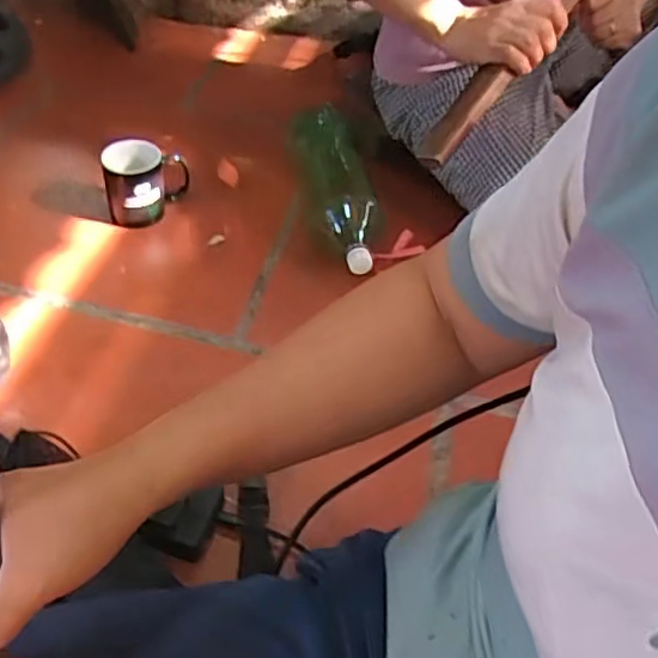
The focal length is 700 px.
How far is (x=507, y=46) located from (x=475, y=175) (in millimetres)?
225

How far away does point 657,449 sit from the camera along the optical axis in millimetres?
226

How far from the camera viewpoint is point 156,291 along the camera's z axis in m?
0.92

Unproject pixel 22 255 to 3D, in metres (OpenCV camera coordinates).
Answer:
(-0.430, -0.103, 0.946)

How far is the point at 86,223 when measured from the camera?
95.3cm

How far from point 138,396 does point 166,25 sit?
0.94 metres

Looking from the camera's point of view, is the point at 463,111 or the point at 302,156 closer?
the point at 463,111

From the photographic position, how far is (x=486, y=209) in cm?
35.6

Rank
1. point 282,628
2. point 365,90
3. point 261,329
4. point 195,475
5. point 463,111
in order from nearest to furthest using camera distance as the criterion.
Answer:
1. point 195,475
2. point 282,628
3. point 463,111
4. point 261,329
5. point 365,90

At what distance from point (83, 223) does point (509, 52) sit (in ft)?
1.93

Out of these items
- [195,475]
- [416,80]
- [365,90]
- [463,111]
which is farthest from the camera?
[365,90]

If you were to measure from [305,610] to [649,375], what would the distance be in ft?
0.93

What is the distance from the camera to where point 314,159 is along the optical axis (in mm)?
995

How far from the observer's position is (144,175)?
911mm

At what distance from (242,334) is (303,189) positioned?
25.5cm

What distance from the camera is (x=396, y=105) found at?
100.1 cm

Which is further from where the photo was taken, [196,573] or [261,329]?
[261,329]

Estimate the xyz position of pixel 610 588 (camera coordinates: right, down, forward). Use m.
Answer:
(0.088, 0.082, 0.235)

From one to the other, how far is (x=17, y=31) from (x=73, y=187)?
19.98 inches

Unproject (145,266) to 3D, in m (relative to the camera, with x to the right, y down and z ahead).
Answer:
(-0.247, -0.084, 0.918)

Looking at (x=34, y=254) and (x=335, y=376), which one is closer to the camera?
(x=335, y=376)

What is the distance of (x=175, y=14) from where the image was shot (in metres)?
1.40

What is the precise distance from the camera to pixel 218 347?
825 mm
